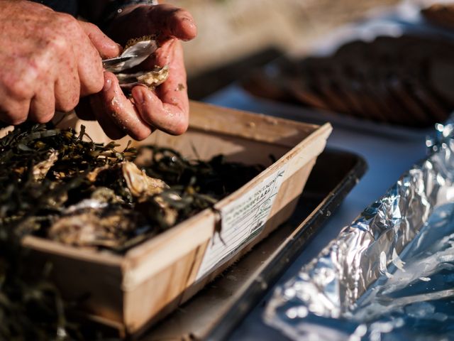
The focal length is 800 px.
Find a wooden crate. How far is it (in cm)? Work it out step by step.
Location: (194, 236)
Edge pixels: (85, 307), (328, 123)
Size in the image = sqrt((328 - 85)^2 + (307 - 123)^2) = 305 px
Physical size ≈ 28.4 cm
Distance from the camera = focal length * physical size / size in the image = 800 * 28.4 / 305 = 74.5 cm
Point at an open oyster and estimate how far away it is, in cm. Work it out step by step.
Location: (135, 60)
Edge pixels: (103, 61), (168, 69)
Size in the image = sqrt((168 - 103)^2 + (69 - 61)^2) = 65 px
Physical size ≈ 7.3 cm
Distance from the camera = focal length * physical size / size in the image = 800 * 7.3 / 65 = 89.8 cm
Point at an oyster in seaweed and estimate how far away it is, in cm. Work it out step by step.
Location: (97, 225)
Edge pixels: (49, 229), (145, 222)
Size in the image = sqrt((145 - 49)^2 + (229 - 222)^2) = 96 px
Physical size ≈ 8.6 cm
Distance from the camera = focal length * physical size / size in the image = 800 * 8.6 / 96 = 71.7 cm
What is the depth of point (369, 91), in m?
1.300
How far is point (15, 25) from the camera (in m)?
0.764
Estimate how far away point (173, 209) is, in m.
0.760
